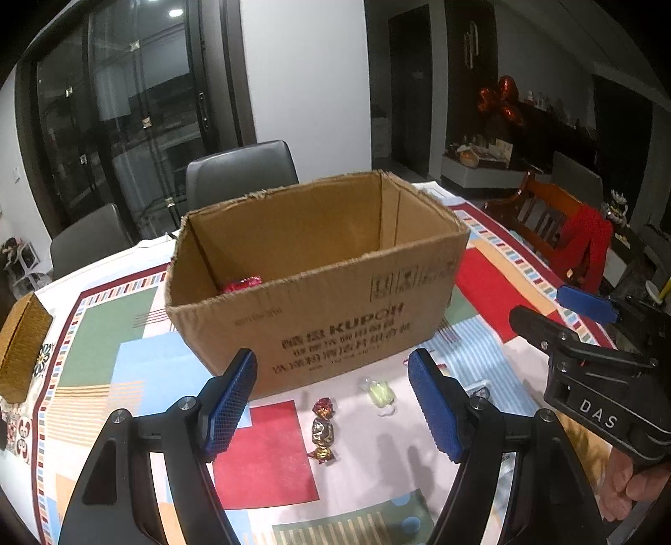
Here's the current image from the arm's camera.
- depth to the point at x=357, y=97: 103.1cm
- depth to the point at x=126, y=176: 103.0cm
- depth to the point at x=404, y=337: 24.6cm
- depth to the point at x=268, y=418: 22.2cm
- depth to the point at x=181, y=423: 6.3cm
